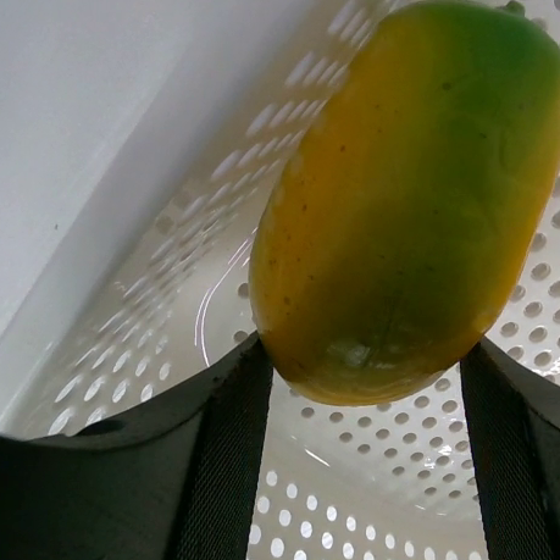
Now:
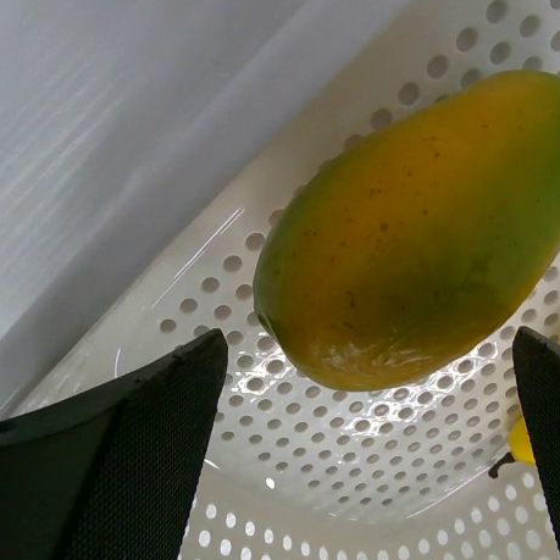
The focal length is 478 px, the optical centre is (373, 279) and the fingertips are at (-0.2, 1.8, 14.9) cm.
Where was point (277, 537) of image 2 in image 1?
[379, 534]
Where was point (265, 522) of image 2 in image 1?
[366, 518]
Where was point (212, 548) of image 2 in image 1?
[314, 540]
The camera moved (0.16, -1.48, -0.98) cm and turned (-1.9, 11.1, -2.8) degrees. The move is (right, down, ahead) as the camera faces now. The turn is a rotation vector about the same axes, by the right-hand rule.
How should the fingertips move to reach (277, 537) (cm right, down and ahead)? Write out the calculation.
In image 1: (379, 534)
Lens distortion: small
Without the rotation = (379, 534) rotated by (1.9, -11.1, 2.8) degrees = (274, 516)
Disparity in y = 516 − 537 = -21 px
Pixels from centre = 516 − 279 = 237 px
Depth = (focal length × move down − pixels from centre × move ahead) ÷ disparity = (478 × (-1.48) − 237 × (-0.98)) ÷ (-21) = (-707.44 − (-232.26)) ÷ (-21) = -475.18 ÷ (-21) = 22.6 cm
Right of the camera = (x − centre x) × depth ÷ focal length = (277 − 373) × 22.6 ÷ 478 = -4.5 cm
Down from the camera = (y − centre y) × depth ÷ focal length = (537 − 279) × 22.6 ÷ 478 = 12.2 cm
Offset = (right, down, depth) − fingertips = (-4.5, 12.2, 22.6) − (-0.2, 1.8, 14.9) = (-4.3, 10.4, 7.7) cm
Would the fingertips close on that exact spot? no
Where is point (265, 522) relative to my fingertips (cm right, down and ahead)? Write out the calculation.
In image 1: (366, 518)
Lens distortion: small
Without the rotation = (366, 518) rotated by (1.9, -11.1, 2.8) degrees = (261, 501)
Disparity in y = 501 − 522 = -21 px
Pixels from centre = 501 − 279 = 222 px
Depth = (focal length × move down − pixels from centre × move ahead) ÷ disparity = (478 × (-1.48) − 222 × (-0.98)) ÷ (-21) = (-707.44 − (-217.56)) ÷ (-21) = -489.88 ÷ (-21) = 23.3 cm
Right of the camera ≈ -5.3 cm
Down from the camera ≈ 12.0 cm
Offset = (right, down, depth) − fingertips = (-5.3, 12.0, 23.3) − (-0.2, 1.8, 14.9) = (-5.1, 10.2, 8.4) cm
Would the fingertips close on that exact spot? no
